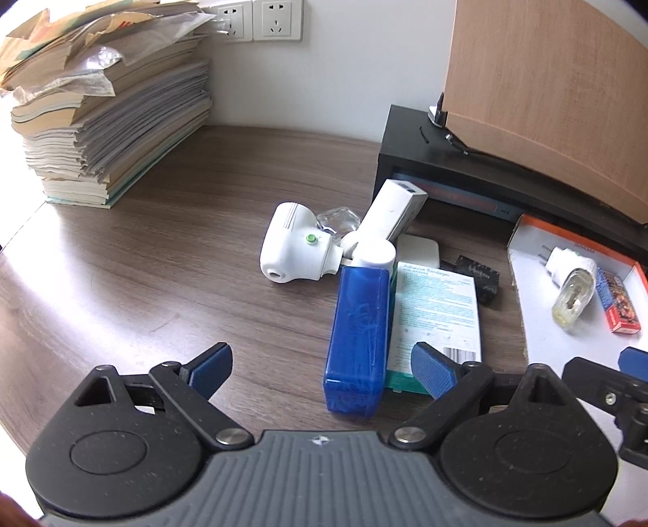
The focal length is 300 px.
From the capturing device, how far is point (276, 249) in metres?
0.233

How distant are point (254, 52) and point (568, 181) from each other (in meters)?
0.510

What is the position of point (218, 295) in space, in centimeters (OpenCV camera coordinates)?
(-8.9, 1.6, 25.0)

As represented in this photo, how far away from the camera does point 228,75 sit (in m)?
0.437

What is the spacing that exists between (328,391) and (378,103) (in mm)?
442

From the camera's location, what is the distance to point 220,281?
0.856ft

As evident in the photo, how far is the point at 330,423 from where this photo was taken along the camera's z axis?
0.604 feet

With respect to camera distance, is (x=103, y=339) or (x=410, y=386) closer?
(x=410, y=386)

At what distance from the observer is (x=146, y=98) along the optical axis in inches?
12.69

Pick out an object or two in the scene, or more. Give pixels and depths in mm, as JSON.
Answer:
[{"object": "blue carton", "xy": [358, 333], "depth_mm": 166}, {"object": "white box", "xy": [394, 210], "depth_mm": 225}, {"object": "black adapter", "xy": [478, 277], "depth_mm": 248}, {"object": "white charger", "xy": [417, 251], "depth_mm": 256}]

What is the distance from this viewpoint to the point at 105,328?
0.219 meters

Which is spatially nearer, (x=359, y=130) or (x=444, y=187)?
(x=444, y=187)

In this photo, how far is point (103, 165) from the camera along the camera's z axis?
0.945 feet

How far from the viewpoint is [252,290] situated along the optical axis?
0.840 ft

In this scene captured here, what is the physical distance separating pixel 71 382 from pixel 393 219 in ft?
1.003

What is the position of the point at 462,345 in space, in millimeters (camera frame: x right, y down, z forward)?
(99, 48, 192)

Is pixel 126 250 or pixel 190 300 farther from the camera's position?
pixel 126 250

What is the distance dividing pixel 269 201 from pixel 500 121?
291mm
